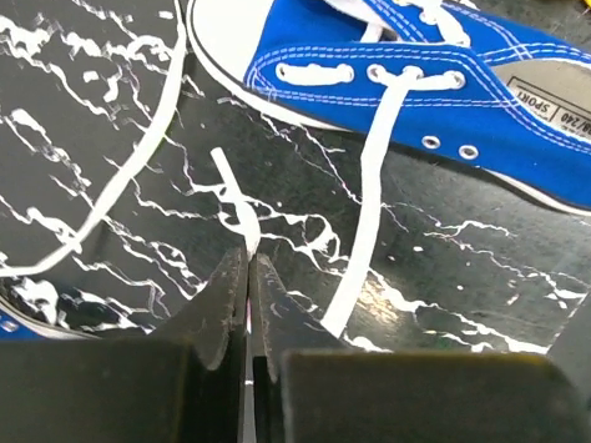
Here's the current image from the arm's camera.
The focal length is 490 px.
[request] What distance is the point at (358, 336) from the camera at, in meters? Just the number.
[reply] 0.289
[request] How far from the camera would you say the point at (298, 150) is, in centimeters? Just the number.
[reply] 29.0
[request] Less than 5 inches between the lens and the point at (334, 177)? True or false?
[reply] false
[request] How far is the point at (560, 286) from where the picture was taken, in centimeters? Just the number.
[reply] 26.1
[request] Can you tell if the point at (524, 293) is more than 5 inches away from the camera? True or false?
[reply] true
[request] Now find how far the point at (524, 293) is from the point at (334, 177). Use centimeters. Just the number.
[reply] 11.8
